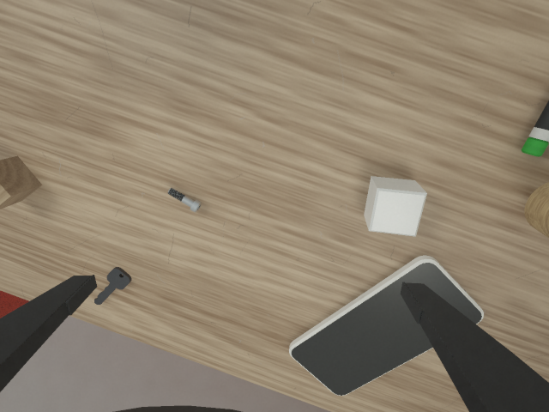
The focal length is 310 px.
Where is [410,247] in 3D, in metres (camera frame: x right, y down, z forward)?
(0.099, 0.030, 0.226)

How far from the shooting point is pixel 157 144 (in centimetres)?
22.6

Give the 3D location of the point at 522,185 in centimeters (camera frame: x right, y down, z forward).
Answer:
(15.9, -1.3, 20.0)

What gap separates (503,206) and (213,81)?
20.8 cm

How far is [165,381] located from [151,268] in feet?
0.78

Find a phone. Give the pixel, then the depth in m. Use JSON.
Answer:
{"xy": [377, 330], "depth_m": 0.246}

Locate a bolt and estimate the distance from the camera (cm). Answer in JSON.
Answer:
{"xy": [185, 200], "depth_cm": 23.1}

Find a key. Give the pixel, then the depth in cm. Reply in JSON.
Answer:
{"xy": [114, 283], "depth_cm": 27.6}

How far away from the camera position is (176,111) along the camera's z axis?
0.706ft

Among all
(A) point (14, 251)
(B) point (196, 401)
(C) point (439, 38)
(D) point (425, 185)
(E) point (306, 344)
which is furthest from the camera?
(B) point (196, 401)

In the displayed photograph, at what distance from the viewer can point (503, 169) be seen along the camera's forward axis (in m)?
0.20

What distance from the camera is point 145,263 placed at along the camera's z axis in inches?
10.51

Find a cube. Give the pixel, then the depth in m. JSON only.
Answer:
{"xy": [394, 206], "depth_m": 0.187}

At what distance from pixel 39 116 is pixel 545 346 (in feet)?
1.38

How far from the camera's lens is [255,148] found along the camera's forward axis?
0.22 m

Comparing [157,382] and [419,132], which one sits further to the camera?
[157,382]

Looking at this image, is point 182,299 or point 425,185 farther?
point 182,299

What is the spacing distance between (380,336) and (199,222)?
170 mm

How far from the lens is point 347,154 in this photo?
0.684 feet

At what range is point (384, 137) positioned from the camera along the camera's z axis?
7.93 inches

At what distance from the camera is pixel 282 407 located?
0.43 meters
